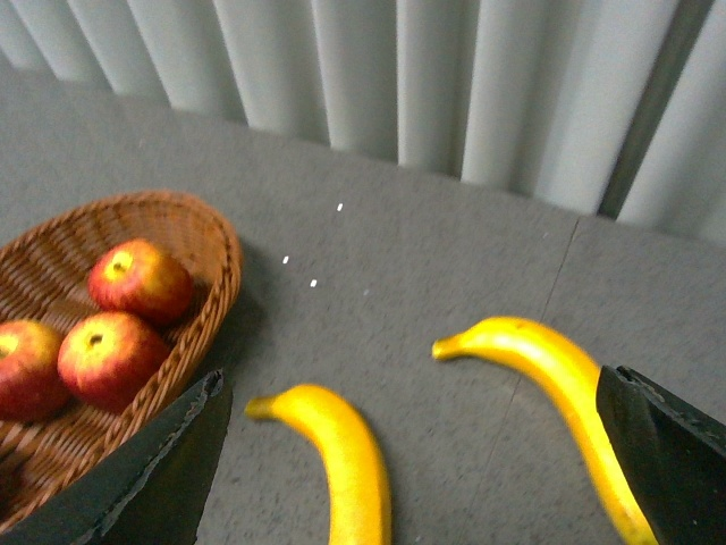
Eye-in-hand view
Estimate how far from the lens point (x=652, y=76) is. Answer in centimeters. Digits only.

37.4

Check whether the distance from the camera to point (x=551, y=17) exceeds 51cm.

nope

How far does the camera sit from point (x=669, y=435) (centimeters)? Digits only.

7.8

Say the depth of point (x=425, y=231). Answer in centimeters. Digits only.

46.9

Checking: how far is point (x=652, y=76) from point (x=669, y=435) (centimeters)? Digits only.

40.1

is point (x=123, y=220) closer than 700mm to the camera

yep

